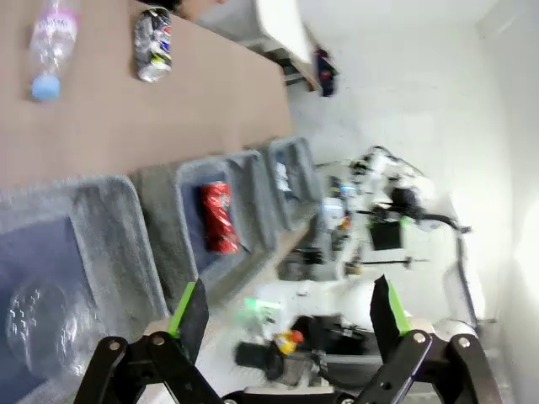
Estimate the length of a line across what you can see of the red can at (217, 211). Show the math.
Actual size ≈ 12.4 cm
Edge pixels: (213, 183), (224, 253)
Size in pixels = √((224 - 213)² + (253 - 183)²) = 71 px
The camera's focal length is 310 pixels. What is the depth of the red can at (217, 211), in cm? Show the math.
Distance from the camera = focal length · actual size / size in pixels = 310 · 12.4 / 71 = 54.1 cm
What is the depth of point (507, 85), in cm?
234.1
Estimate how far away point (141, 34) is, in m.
0.38
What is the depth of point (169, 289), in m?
0.40
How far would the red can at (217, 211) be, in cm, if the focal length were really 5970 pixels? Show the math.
Distance from the camera = focal length · actual size / size in pixels = 5970 · 12.4 / 71 = 1042.6 cm
